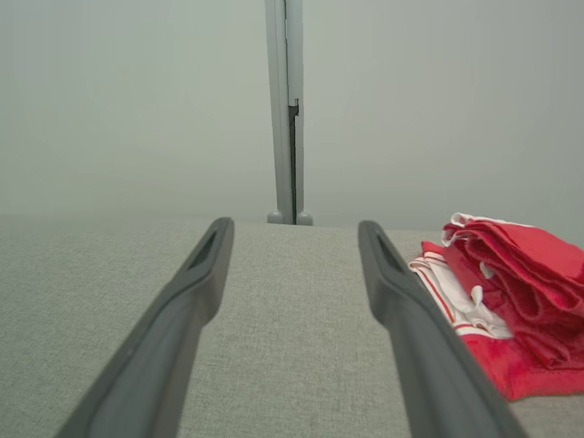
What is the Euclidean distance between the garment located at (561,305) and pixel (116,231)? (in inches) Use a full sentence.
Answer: Measured in 3D, the distance from the garment located at (561,305) to pixel (116,231) is 19.9 inches.
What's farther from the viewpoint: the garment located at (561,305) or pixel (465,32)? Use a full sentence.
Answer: Comparing how far the garment located at (561,305) and pixel (465,32) are from the camera, the farther is pixel (465,32).
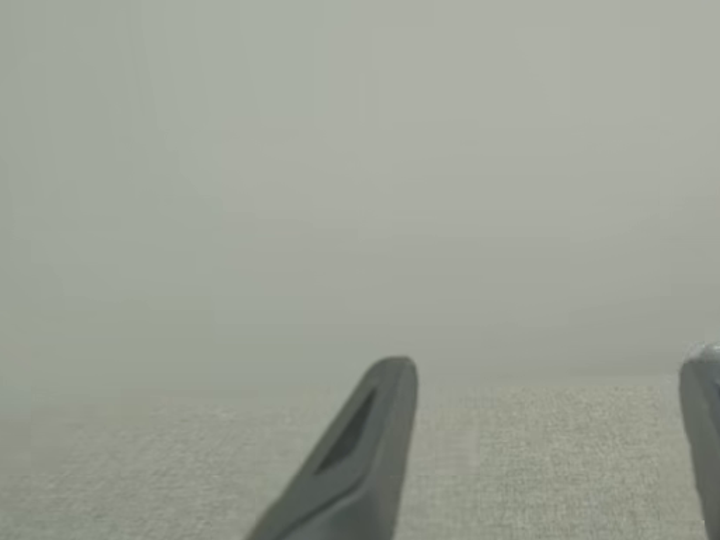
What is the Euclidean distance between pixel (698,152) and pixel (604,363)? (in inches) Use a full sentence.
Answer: Measured in 3D, the distance from pixel (698,152) to pixel (604,363) is 8.6 inches.
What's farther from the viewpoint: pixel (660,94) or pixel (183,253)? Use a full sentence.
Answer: Comparing how far pixel (660,94) and pixel (183,253) are from the camera, the farther is pixel (183,253).
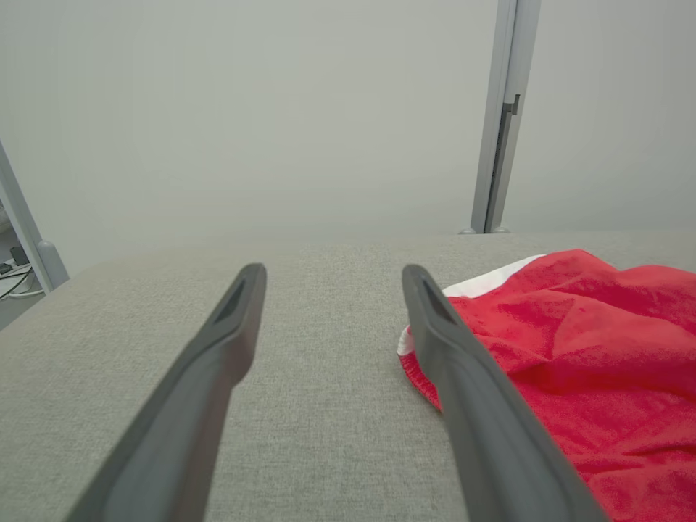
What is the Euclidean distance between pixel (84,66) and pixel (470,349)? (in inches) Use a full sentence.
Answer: Measured in 3D, the distance from pixel (84,66) to pixel (470,349) is 34.2 inches.
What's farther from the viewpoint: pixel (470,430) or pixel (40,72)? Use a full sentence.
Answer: Comparing how far pixel (470,430) and pixel (40,72) are from the camera, the farther is pixel (40,72).
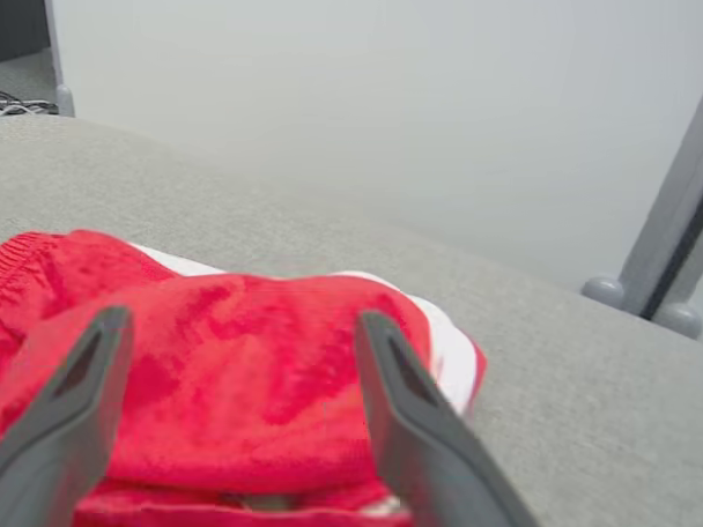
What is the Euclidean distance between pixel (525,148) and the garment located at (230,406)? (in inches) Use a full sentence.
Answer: Measured in 3D, the distance from pixel (525,148) to the garment located at (230,406) is 21.6 inches.
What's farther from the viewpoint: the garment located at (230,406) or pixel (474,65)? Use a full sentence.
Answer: Comparing how far the garment located at (230,406) and pixel (474,65) are from the camera, the farther is pixel (474,65).
